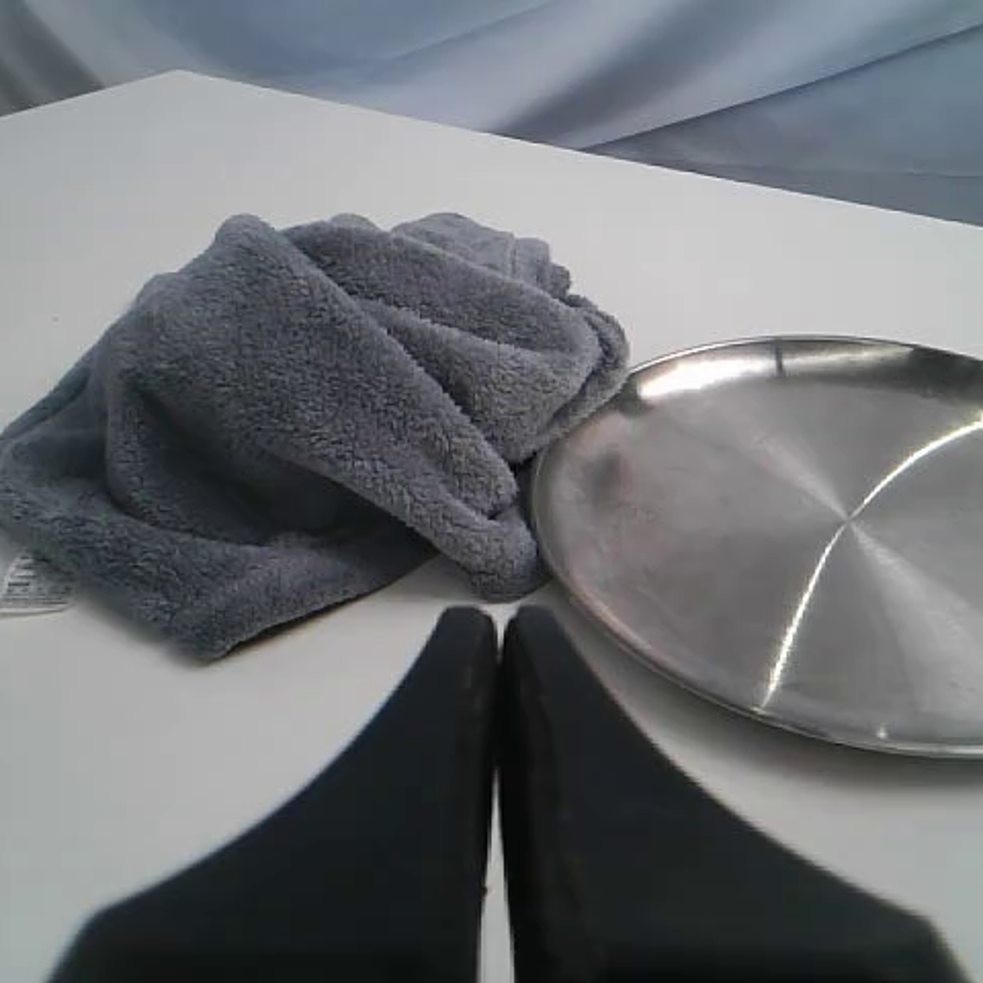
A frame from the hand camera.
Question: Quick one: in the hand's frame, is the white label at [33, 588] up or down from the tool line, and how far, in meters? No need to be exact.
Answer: 0.12 m down

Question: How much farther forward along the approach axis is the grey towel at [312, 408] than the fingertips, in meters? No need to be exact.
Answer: 0.24 m

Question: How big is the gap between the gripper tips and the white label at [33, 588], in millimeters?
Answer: 341 mm

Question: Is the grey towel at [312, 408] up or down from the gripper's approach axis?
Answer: down

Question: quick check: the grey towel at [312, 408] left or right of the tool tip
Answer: left

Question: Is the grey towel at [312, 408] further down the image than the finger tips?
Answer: no

